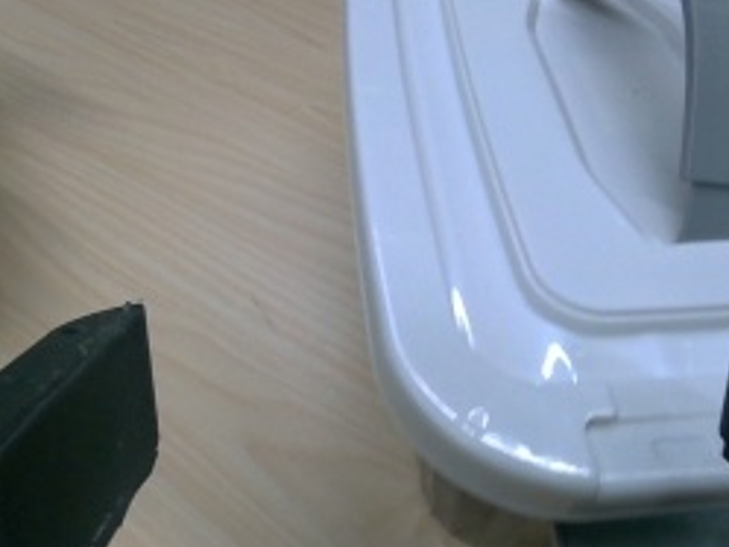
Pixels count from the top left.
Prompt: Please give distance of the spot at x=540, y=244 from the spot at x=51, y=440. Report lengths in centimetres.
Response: 13.2 centimetres or so.

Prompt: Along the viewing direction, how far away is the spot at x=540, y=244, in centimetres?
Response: It's 16.8 centimetres away.

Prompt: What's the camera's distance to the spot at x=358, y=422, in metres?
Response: About 0.267 metres from the camera.

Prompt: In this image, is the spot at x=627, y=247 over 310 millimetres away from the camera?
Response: No.

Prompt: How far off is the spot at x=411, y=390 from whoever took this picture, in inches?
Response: It's about 5.5 inches away.

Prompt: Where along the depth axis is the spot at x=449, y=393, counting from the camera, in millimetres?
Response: It's 138 millimetres away.

